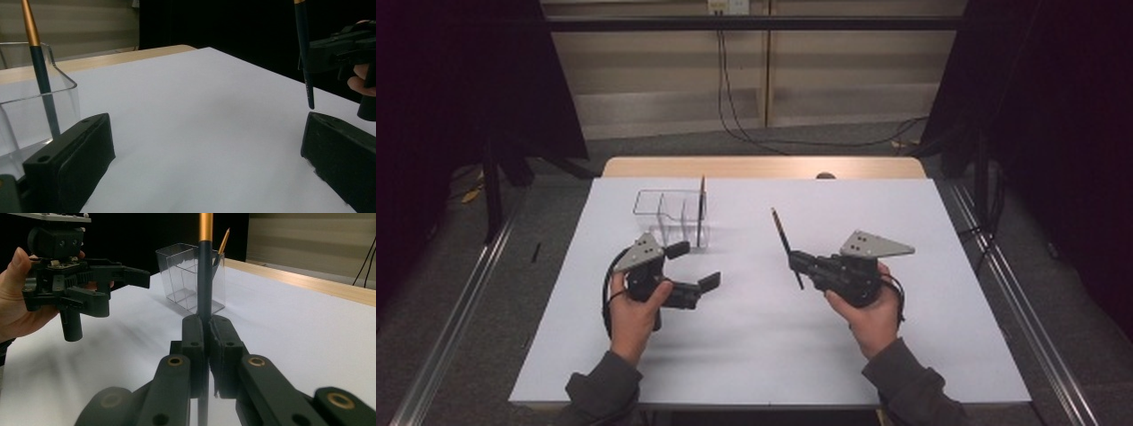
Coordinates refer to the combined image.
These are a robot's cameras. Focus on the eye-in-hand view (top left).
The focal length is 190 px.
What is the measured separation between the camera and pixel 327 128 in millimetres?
71

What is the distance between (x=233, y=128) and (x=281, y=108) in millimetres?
145

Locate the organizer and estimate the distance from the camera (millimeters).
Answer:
(38, 107), 125 millimeters

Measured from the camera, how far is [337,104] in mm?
440

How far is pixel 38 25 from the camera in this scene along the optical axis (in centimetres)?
120.1

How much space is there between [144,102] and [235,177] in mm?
171

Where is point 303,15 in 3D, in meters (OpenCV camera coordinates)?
(0.094, -0.074, 0.158)

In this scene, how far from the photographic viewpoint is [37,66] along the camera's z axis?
5.91 inches

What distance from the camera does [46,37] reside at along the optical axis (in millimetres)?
1264

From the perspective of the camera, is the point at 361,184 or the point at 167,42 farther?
the point at 167,42

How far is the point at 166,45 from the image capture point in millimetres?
1623

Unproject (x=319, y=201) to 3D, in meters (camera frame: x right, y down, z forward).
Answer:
(0.138, 0.100, 0.202)

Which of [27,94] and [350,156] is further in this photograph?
[27,94]

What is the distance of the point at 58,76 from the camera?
0.515ft

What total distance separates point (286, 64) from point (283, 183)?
1.051m

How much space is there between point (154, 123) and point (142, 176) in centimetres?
8.6

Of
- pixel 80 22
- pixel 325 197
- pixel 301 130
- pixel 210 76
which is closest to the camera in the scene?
pixel 325 197

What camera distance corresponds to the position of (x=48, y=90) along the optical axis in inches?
6.18
